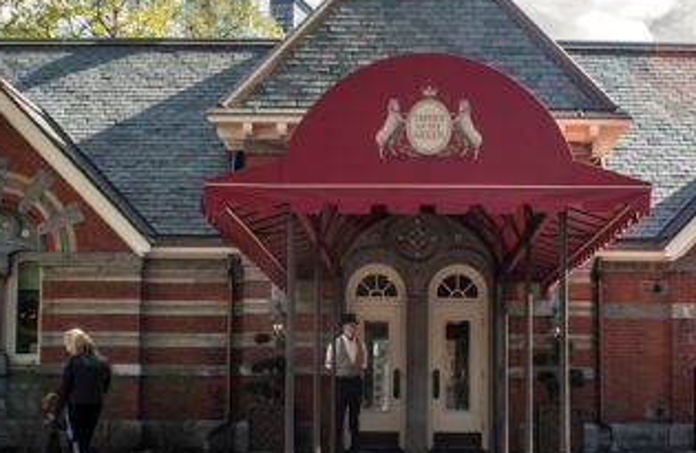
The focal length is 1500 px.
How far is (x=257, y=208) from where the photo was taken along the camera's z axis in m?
14.4

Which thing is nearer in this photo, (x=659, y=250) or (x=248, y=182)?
(x=248, y=182)

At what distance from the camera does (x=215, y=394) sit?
23.5 metres

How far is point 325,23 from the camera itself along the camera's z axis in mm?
23278

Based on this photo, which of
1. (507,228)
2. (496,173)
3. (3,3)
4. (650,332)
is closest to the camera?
(496,173)

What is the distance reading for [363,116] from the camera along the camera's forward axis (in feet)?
45.0

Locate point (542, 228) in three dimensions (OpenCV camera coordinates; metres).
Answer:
(2.17, 0.03, 16.73)

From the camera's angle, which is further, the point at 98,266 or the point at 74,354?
the point at 98,266

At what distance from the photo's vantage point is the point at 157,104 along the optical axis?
26.4m

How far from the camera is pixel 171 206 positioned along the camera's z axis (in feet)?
79.0

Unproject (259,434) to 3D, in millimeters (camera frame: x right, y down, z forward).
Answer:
(-1286, 3032, 22282)

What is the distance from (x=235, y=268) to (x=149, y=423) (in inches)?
106

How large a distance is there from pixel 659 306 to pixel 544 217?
7569mm

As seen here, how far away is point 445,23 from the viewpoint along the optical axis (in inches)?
921

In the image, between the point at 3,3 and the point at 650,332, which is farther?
the point at 3,3

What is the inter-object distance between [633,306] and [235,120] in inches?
267

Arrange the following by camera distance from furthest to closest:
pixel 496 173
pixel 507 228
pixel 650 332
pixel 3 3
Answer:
pixel 3 3, pixel 650 332, pixel 507 228, pixel 496 173

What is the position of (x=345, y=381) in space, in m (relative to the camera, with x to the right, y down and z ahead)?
(-0.03, 2.16, 21.21)

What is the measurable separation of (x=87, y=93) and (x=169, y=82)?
1.45 m

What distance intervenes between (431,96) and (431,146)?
1.54 feet

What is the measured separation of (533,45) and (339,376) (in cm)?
594

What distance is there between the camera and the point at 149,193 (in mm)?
24282

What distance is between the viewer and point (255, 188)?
1356 centimetres
